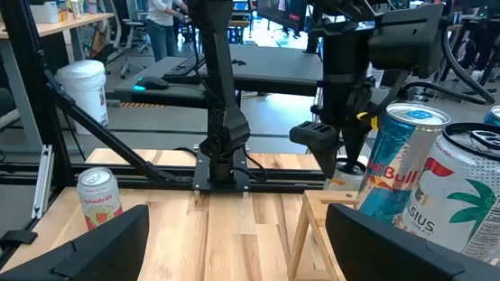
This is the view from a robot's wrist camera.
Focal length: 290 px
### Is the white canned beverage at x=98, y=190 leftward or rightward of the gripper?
left

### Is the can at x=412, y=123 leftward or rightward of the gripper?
right

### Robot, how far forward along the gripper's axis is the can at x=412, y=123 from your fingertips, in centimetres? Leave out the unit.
15.6

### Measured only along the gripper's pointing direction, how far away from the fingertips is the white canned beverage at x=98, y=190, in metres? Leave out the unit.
0.339

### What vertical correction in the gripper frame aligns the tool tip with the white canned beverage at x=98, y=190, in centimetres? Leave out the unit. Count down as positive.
15.2

